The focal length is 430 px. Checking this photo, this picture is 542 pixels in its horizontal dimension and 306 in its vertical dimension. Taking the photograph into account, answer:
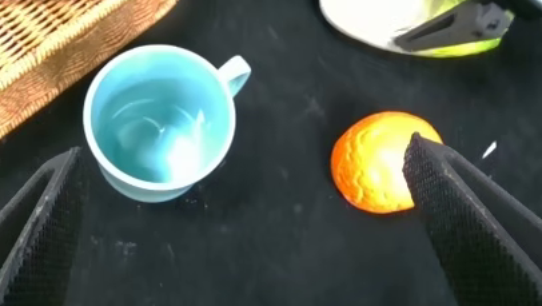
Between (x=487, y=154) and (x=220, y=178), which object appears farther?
(x=487, y=154)

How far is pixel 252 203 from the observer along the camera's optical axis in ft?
1.06

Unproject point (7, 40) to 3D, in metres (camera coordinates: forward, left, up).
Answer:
(0.284, 0.186, 0.080)

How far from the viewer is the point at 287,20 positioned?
1.220 ft

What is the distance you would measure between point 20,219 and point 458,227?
97 millimetres

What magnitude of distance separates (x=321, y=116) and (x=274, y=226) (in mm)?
99

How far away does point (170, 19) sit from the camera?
0.34 m

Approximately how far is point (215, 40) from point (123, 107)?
108mm

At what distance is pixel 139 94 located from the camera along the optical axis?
0.879 ft

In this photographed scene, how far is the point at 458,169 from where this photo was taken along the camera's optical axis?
0.11 metres

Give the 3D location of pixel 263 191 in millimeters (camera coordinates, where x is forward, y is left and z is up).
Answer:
(328, 6, -29)

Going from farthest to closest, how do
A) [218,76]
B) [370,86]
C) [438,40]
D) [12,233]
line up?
[370,86]
[438,40]
[218,76]
[12,233]

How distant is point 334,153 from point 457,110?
0.473 ft

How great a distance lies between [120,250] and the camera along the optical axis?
28.4 centimetres

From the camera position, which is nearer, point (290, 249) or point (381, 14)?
point (290, 249)

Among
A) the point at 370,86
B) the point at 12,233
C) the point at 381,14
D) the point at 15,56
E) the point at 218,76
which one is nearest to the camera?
the point at 12,233

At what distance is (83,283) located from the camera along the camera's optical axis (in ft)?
0.89

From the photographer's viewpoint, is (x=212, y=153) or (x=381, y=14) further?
(x=381, y=14)

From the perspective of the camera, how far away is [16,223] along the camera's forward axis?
0.08 meters

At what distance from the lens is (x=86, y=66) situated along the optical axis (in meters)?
0.29

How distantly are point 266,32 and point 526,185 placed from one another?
0.27 m

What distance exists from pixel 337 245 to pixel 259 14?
197 mm

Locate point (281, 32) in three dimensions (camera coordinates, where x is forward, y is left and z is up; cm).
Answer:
(36.7, -0.7, 10.0)
